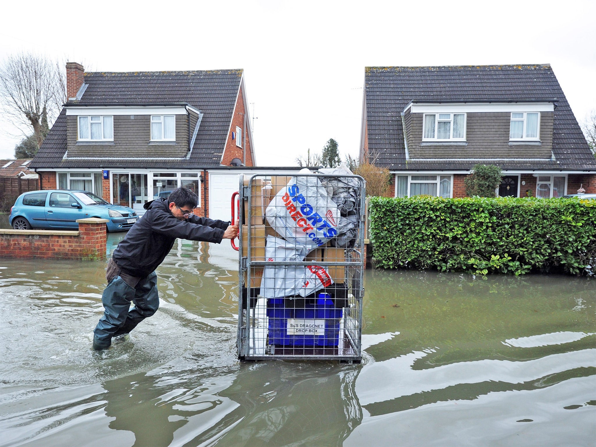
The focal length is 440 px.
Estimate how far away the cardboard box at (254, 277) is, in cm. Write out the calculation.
Opposite edges: (253, 266), (253, 287)
Real span ≈ 18.3 cm
Span in the image = 287 − 266 = 21 px
Depth = focal length × real span / span in the image = 440 × 18.3 / 21 = 383.4 cm
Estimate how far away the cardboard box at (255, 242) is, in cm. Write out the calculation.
Opposite edges: (253, 225), (253, 260)
Real span ≈ 30.6 cm
Span in the image = 260 − 225 = 35 px
Depth = focal length × real span / span in the image = 440 × 30.6 / 35 = 384.7 cm
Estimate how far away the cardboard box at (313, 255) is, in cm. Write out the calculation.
Opposite edges: (304, 259), (323, 259)
Real span ≈ 16.3 cm
Span in the image = 323 − 304 = 19 px
Depth = focal length × real span / span in the image = 440 × 16.3 / 19 = 377.5 cm
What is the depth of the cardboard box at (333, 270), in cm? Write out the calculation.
Opposite edges: (336, 247), (335, 283)
Real span ≈ 30.8 cm
Span in the image = √((336 − 335)² + (283 − 247)²) = 36 px
Depth = focal length × real span / span in the image = 440 × 30.8 / 36 = 376.4 cm
